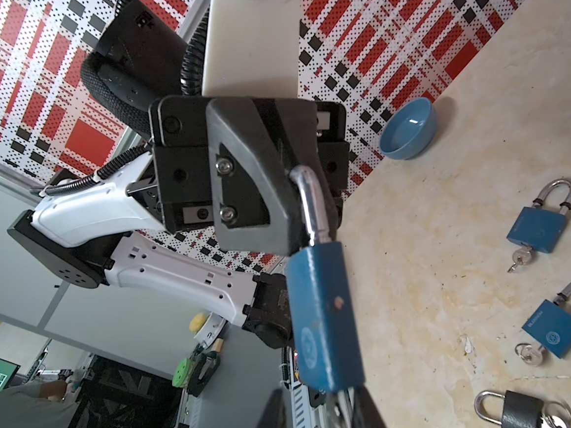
**Question:** Depth of the blue metal padlock at [323, 322] from the viewer, in meters?
**Answer:** 0.083 m

**Question:** What's the depth of pixel [73, 208] in this frame, in meters?
**Answer:** 0.366 m

**Question:** Estimate the true distance between pixel [213, 188] and the blue metal padlock at [323, 322]. Answer in meters.
**Answer:** 0.097 m

**Question:** depth from camera for pixel [369, 210]
Answer in meters.
**Answer:** 0.626 m

